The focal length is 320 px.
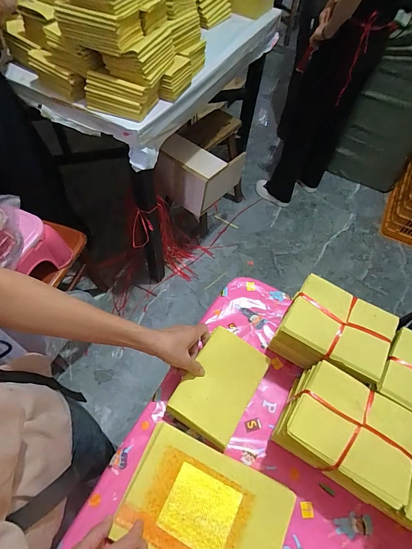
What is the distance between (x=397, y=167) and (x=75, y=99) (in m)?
1.61

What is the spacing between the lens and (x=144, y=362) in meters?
1.32

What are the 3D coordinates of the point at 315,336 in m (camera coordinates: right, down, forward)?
(0.171, 0.098, 0.496)

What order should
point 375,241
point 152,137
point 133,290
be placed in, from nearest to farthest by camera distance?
point 152,137, point 133,290, point 375,241

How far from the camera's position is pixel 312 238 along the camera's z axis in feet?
5.46

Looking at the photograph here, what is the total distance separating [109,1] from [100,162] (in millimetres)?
947

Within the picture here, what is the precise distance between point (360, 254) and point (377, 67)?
0.82 meters

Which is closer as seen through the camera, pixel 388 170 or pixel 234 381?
pixel 234 381

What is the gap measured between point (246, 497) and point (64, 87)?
3.371ft

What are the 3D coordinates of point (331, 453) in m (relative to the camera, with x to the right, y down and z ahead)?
(0.165, 0.236, 0.417)

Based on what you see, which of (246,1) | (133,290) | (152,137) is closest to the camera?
(152,137)

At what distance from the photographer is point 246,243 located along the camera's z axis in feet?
5.38

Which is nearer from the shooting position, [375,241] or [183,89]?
[183,89]

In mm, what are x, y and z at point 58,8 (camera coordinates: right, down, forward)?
(-349, -630, 752)

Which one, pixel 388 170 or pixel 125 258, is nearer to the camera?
pixel 125 258

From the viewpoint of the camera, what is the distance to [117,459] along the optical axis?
50.4 cm

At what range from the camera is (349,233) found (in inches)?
66.48

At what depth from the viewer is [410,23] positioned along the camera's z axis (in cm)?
125.5

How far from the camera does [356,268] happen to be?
62.00 inches

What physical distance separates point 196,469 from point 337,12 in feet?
4.45

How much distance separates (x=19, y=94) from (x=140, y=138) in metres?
0.46

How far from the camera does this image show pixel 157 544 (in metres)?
0.44

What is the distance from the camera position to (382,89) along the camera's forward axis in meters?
1.43
